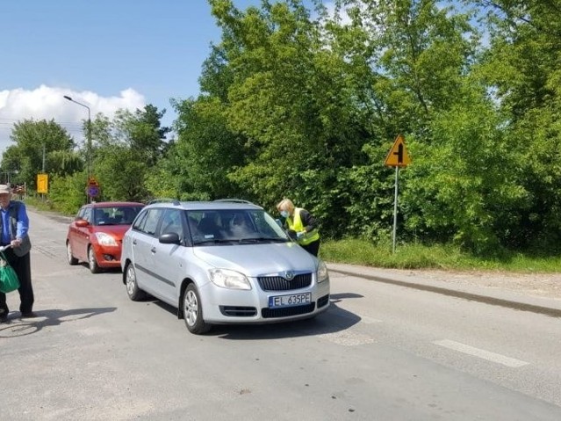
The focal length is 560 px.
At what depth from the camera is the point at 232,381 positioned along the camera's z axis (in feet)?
17.0

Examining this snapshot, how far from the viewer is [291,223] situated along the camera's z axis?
29.9 ft

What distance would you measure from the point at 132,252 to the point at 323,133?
1034 centimetres

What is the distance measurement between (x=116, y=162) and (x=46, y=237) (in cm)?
2024

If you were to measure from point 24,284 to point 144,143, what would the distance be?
41019 millimetres

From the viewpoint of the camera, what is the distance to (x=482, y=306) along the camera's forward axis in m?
8.89

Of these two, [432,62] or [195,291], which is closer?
[195,291]

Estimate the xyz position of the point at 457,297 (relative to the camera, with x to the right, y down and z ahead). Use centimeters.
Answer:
(317, 155, 974)

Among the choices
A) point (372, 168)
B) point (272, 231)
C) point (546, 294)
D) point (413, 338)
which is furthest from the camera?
point (372, 168)

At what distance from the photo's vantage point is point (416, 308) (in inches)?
340

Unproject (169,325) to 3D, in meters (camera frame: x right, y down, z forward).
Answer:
(-1.48, 1.53, 7.52)

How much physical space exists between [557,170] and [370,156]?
5.62 meters

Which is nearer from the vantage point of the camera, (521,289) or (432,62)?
(521,289)

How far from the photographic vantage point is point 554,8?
15.6 metres

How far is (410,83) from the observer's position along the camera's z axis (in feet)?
54.0

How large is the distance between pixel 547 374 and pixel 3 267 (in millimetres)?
6734

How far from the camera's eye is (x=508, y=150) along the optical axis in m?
13.2

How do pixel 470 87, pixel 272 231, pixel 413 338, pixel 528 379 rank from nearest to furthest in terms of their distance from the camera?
pixel 528 379 < pixel 413 338 < pixel 272 231 < pixel 470 87

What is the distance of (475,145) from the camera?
12.8m

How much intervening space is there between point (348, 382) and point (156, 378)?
1814 millimetres

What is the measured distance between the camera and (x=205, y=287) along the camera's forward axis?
22.0 ft

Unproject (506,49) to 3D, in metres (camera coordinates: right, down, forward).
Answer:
(6.90, -4.92, 16.59)

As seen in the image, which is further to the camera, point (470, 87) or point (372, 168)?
point (372, 168)
